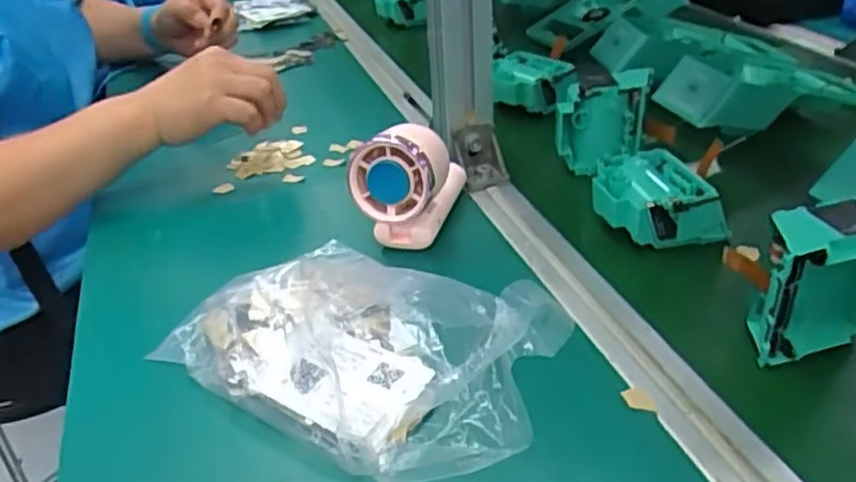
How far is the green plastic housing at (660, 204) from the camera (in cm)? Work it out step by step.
Opposite edges: (591, 201), (721, 202)
Real size: about 9.2 cm
Size in the image = sqrt((721 - 591)^2 + (202 - 201)^2) = 130 px
Focal length: about 730 px
Distance = focal length * real size / size in the image = 730 * 9.2 / 130 = 51.7 cm
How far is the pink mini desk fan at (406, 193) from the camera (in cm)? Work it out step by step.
Opposite edges: (406, 123), (406, 250)
Real size: about 9.1 cm
Size in the image = 250 - 123 = 127 px
Distance = focal length * real size / size in the image = 730 * 9.1 / 127 = 52.3 cm
